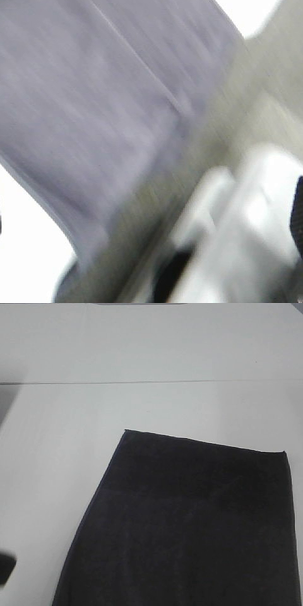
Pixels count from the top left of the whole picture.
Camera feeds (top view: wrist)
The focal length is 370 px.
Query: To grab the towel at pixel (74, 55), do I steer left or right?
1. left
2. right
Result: 1. left
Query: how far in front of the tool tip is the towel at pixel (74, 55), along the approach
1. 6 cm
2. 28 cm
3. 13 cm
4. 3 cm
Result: 2. 28 cm
